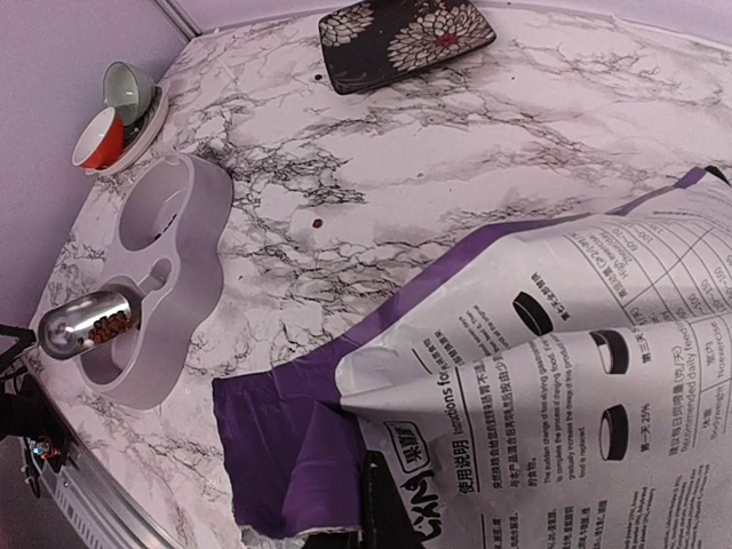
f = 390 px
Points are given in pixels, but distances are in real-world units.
Compute the norm of the vector from point x=333, y=474 to point x=283, y=374.
Answer: Estimated: 0.065m.
Which one is more distant from the lens: point x=333, y=474 or point x=108, y=216?
Answer: I think point x=108, y=216.
Out of point x=120, y=515 and point x=283, y=374, which is closer in?
Answer: Point x=283, y=374 sits closer.
the depth at point x=468, y=495?
Answer: Somewhere near 0.104m.
Estimate how far from the lens point x=644, y=267 is.
Answer: Maybe 0.110m.
